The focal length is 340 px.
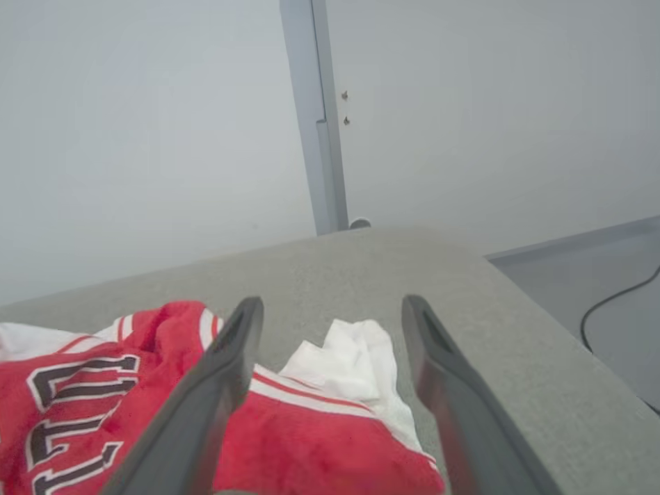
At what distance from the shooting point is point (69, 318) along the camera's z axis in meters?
0.322

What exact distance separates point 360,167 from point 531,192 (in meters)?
0.427

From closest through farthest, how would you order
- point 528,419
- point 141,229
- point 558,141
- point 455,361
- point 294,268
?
point 455,361 → point 528,419 → point 294,268 → point 141,229 → point 558,141

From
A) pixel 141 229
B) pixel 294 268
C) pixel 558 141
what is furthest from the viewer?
pixel 558 141

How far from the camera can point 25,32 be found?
368 millimetres

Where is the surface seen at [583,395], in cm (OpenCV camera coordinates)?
(16.0, 9.4, 21.5)

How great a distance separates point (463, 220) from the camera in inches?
30.30

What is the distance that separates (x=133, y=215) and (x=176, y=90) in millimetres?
193

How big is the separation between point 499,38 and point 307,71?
34.9cm

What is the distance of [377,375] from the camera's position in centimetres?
22.0

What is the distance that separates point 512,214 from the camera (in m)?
0.799

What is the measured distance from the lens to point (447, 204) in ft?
2.408

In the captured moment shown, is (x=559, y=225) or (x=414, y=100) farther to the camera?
(x=559, y=225)

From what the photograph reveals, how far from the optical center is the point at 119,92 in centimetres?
42.7

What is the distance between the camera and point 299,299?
312 mm

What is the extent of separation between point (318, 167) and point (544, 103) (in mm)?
477

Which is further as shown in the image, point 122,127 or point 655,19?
point 655,19

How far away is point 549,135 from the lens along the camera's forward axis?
0.721m

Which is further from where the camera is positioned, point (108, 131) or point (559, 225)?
point (559, 225)

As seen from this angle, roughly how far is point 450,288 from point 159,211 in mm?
426

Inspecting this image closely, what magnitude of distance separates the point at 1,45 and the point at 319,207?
0.466 meters

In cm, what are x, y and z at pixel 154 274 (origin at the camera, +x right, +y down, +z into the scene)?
(-19.4, 3.1, 37.5)

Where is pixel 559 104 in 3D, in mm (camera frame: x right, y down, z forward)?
(464, -289, 691)
